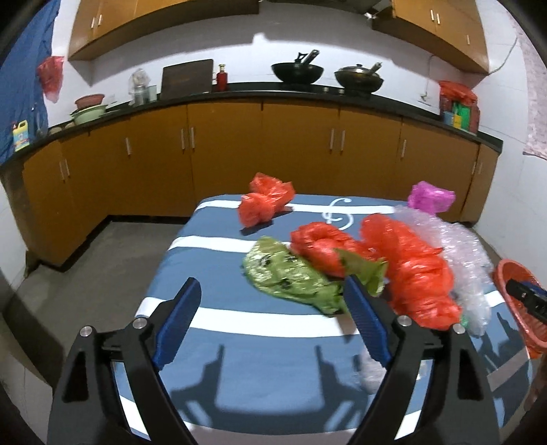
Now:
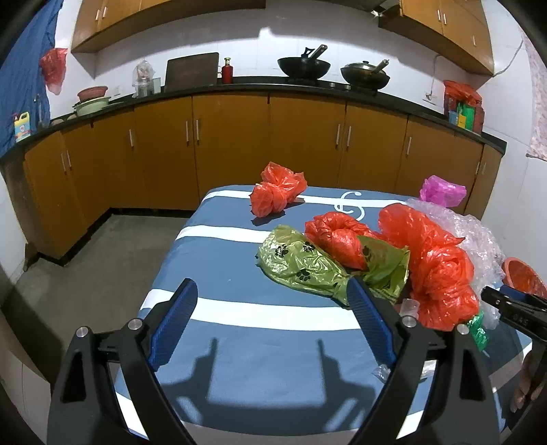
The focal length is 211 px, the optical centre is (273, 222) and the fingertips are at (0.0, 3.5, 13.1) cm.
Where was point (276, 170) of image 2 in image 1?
[264, 181]
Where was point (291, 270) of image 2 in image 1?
[273, 280]
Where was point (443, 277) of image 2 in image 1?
[417, 289]
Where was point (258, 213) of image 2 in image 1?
[246, 224]
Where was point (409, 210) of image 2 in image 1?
[387, 221]
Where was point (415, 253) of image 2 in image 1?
[393, 263]
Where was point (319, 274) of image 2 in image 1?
[300, 283]
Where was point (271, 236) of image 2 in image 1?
[256, 246]
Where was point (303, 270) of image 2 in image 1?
[285, 280]
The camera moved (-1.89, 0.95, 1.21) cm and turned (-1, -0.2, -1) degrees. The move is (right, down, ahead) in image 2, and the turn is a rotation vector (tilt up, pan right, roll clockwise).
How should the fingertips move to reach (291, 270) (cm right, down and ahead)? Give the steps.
In image 1: (273, 280)
Lens distortion: small
Corrected for the turn = (273, 280) rotated by (1, 0.2, 1) degrees = (273, 276)
Parallax in x = 273 - 291 = -18 px
Pixels from centre = 273 - 273 = 0 px
Depth = (focal length × move right - pixels from centre × move ahead) / parallax = (211 × (-1.89) - 0 × 1.21) / (-18) = (-398.79 - 0) / (-18) = -398.79 / (-18) = 22.2 cm
Right of the camera = (x - centre x) × depth / focal length = (291 - 273) × 22.2 / 211 = 1.9 cm
Down from the camera = (y - centre y) × depth / focal length = (270 - 222) × 22.2 / 211 = 5.1 cm
Offset = (right, down, depth) - fingertips = (1.9, 5.1, 22.2) - (0.0, 3.5, 13.1) = (1.9, 1.6, 9.1) cm
If I closed now, would that point be between the fingertips? no
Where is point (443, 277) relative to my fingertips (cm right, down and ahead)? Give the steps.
In image 1: (417, 289)
Lens distortion: too large to triangulate
Estimated depth ≈ 12.4 cm
Right of the camera ≈ 13.7 cm
Down from the camera ≈ 4.4 cm
Offset = (right, down, depth) - fingertips = (13.7, 4.4, 12.4) - (0.0, 3.5, 13.1) = (13.7, 0.9, -0.7) cm
If I closed now, would that point be between the fingertips? no
